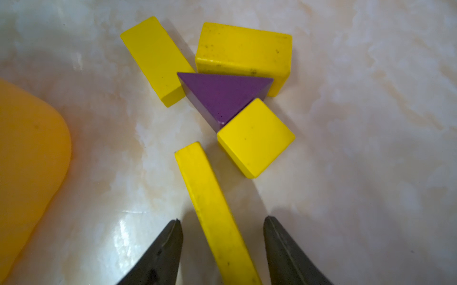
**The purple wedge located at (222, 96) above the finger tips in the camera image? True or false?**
True.

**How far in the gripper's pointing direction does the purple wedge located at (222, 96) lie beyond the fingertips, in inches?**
1.1 inches.

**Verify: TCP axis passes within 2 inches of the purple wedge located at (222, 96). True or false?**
False.

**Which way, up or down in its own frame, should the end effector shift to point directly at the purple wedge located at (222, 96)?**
Up.

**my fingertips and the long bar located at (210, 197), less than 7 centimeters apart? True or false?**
True.

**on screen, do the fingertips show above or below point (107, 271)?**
Above.

